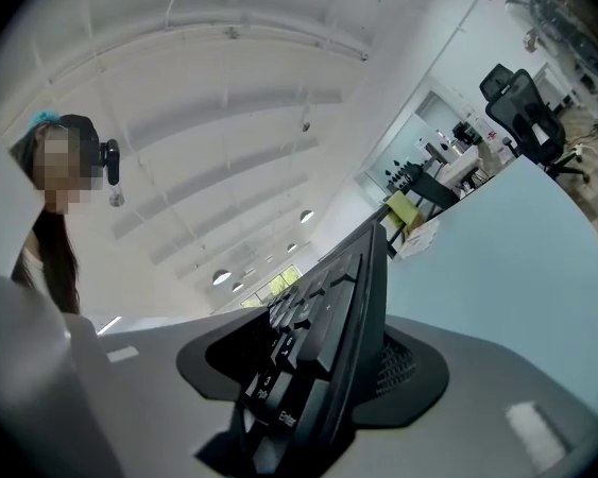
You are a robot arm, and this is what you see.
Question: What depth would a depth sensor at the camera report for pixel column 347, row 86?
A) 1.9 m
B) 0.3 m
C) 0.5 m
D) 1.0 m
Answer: A

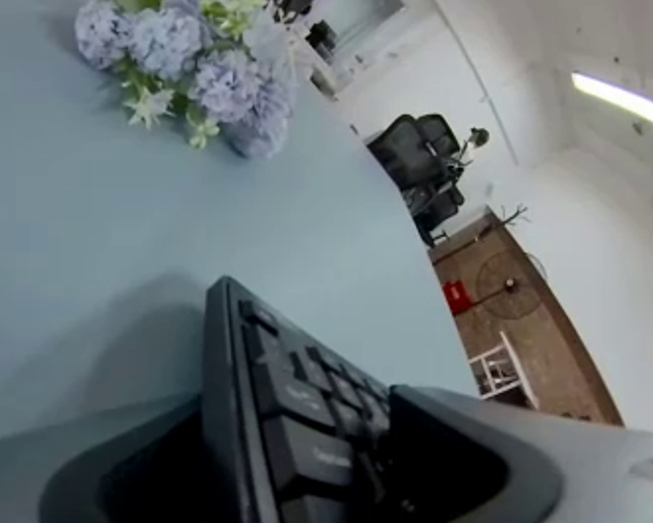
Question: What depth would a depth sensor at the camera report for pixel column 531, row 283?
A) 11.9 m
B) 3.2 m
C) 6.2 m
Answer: B

